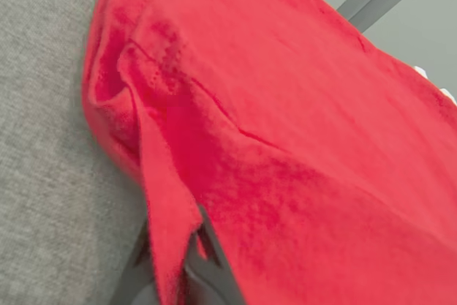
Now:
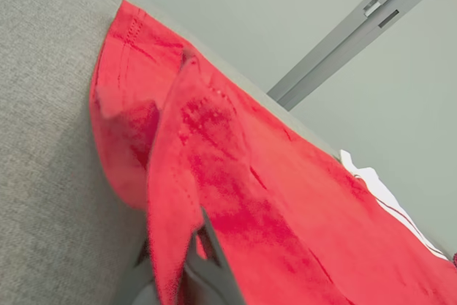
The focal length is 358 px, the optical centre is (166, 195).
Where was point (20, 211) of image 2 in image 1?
out of view
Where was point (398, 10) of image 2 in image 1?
out of view
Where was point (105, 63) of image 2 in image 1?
out of view
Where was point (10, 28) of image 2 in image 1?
out of view
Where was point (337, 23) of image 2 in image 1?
out of view
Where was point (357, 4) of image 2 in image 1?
out of view
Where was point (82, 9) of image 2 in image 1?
out of view
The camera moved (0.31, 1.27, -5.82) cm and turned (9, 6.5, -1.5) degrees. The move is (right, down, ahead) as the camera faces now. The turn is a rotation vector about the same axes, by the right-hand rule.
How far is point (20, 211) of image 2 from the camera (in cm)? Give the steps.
In image 1: out of view, so can't triangulate
Depth ~ 12.9 cm
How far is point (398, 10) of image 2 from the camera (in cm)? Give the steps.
In image 1: out of view, so can't triangulate
Depth ~ 54.0 cm
